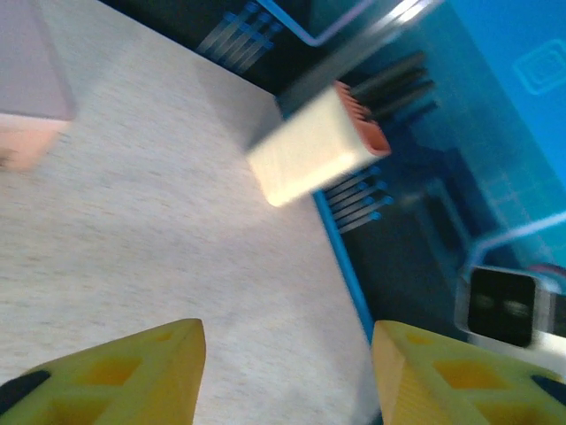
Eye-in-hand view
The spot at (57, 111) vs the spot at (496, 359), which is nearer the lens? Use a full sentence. Between the spot at (57, 111) and the spot at (496, 359), the one that comes first in depth is the spot at (496, 359).
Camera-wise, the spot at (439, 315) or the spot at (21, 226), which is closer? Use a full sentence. In this photo, of the spot at (439, 315) and the spot at (21, 226), the one closer to the camera is the spot at (21, 226).
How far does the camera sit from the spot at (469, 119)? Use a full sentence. In this image, the depth of the spot at (469, 119) is roughly 26.1 inches.
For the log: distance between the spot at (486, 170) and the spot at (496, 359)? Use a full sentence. Taking depth into account, the spot at (486, 170) and the spot at (496, 359) are 26.4 inches apart.
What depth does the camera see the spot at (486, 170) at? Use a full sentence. The z-distance from the camera to the spot at (486, 170) is 25.2 inches.
